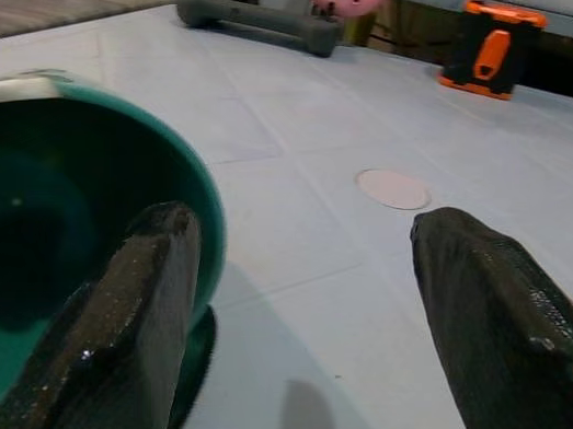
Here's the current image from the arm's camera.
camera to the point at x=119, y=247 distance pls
It's 76 mm away.
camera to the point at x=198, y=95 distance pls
It's 373 mm away.
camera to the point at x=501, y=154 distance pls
It's 376 mm away.
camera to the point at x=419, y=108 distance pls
It's 439 mm away.
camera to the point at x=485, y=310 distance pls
It's 70 mm away.
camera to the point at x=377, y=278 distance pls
It's 217 mm away.
